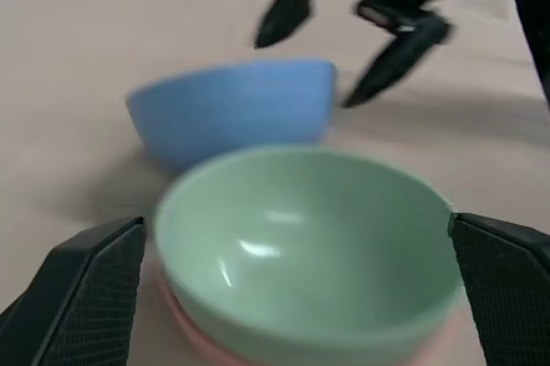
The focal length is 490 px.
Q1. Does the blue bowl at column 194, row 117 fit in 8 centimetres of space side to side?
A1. Yes

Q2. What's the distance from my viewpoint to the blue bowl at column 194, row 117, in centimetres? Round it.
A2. 27

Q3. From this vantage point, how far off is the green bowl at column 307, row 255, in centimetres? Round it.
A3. 27

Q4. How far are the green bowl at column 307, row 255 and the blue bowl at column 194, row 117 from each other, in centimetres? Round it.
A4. 10

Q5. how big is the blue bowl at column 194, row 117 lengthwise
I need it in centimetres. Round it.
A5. 12

